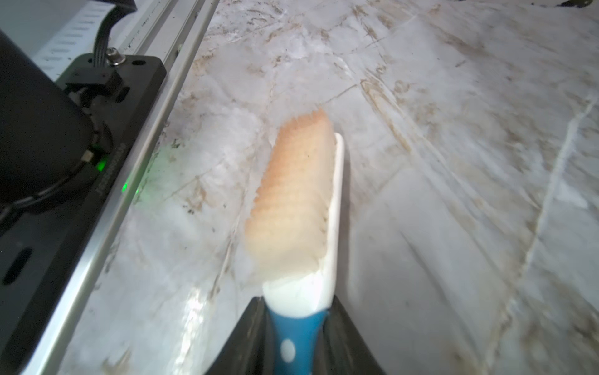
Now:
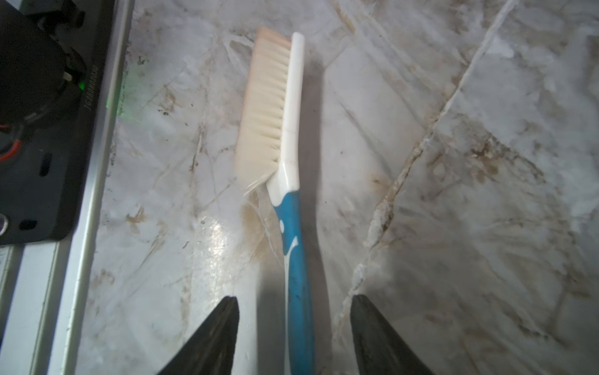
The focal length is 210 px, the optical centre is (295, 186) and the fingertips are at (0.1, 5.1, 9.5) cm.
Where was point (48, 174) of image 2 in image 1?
[15, 282]
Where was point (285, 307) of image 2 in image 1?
out of view
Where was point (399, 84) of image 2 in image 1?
[467, 221]
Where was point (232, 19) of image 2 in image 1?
[281, 118]
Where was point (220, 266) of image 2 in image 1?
out of view
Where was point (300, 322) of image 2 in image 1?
out of view
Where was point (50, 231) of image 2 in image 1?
out of view
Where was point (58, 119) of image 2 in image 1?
[61, 202]
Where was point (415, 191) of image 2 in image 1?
out of view
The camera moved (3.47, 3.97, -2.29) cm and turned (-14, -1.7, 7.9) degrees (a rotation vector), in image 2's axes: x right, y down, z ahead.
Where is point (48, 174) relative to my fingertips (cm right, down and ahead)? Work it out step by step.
Match in image 1: (15, 282)
Lens distortion: small
With the camera's turn undone = (15, 282) rotated by (14, 1.7, -7.9) degrees = (66, 255)
Shift in y = 255 - 174 = 81 px
Pixels from centre = 255 - 186 = 69 px
Depth = (focal length * move down - pixels from centre * move ahead) / shift = (210 * 3.97 - 69 * (-2.29)) / 81 = (833.7 - (-158.01)) / 81 = 991.71 / 81 = 12.2 cm
Right of the camera = (x - centre x) * depth / focal length = (48 - 295) * 12.2 / 210 = -14.3 cm
Down from the camera = (y - centre y) * depth / focal length = (174 - 186) * 12.2 / 210 = -0.7 cm
From the fingertips = (right, down, depth) - fingertips = (-14.3, -0.7, 12.2) - (0.1, 5.1, 9.5) = (-14.4, -5.8, 2.7) cm
Is that point where the fingertips would close? no
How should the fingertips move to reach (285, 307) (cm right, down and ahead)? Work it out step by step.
Match in image 1: out of view, so can't triangulate
Depth by eye ~ 10.9 cm
Right of the camera ~ -0.5 cm
Down from the camera ~ 5.9 cm
From the fingertips = (right, down, depth) - fingertips = (-0.5, 5.9, 10.9) - (0.1, 5.1, 9.5) = (-0.6, 0.8, 1.4) cm
Is that point where the fingertips would close? maybe
